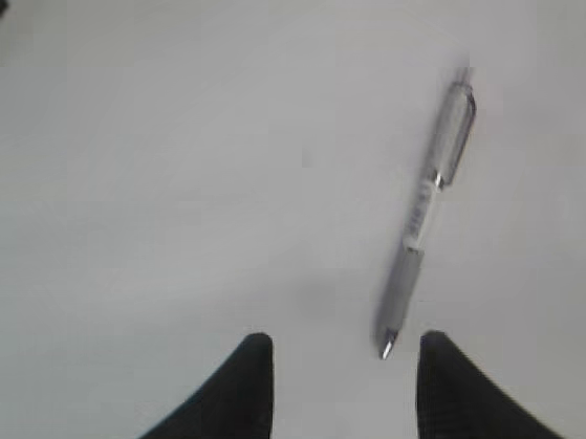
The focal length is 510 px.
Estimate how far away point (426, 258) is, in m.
0.251
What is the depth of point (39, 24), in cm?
23.5
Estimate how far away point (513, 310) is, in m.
0.255
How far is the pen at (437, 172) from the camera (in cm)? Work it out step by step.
Actual size ≈ 14.2 cm
Opposite edges: (378, 349), (471, 71)
Size in the image = √((471 - 378)² + (349 - 71)²) = 293 px
Depth = focal length · actual size / size in the image = 510 · 14.2 / 293 = 24.7 cm
